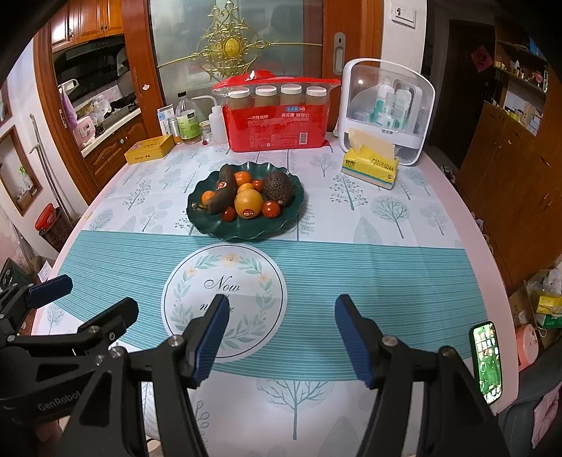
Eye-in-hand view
[request] Range to the surface at <261, 260>? I need it in centimeters. A rough figure will do.
[reply] Close to 35 centimetres.
[request] Say whether the white storage box seen at <386, 113> sits closer to the lens than the avocado seen at <278, 188> does. (yes/no)
[reply] No.
[request] Tell me the distance between the camera and the table seen at <453, 197>. I need it in centimeters. A rough figure will do.
[reply] 46 centimetres from the camera.
[request] Camera-to-dark banana seen at <223, 190> range? I need it in centimeters. A rough figure will do.
[reply] 39 centimetres from the camera.
